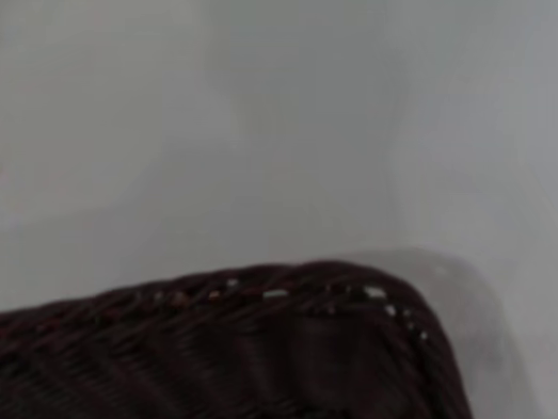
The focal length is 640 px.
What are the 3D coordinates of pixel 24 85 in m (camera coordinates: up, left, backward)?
(0.069, 0.141, -0.368)

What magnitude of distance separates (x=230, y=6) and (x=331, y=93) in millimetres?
78

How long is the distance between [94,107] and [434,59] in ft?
0.600

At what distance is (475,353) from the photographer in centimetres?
28.8

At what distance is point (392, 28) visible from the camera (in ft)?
1.119

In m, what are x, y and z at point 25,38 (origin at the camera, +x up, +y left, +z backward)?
(0.097, 0.143, -0.376)

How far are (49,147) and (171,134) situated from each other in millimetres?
67

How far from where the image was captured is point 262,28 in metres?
0.353

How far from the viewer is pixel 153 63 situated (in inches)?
14.08

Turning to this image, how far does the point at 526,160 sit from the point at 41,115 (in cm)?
25.6

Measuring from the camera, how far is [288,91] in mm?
340

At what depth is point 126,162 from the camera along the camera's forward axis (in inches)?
13.54

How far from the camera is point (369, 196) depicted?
0.317 meters

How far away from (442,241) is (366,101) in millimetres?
82

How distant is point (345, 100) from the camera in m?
0.333

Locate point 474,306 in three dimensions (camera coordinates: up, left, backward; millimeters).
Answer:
(-45, -90, -294)

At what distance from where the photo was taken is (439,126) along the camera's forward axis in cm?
32.2

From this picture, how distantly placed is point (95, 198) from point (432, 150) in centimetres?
17.5
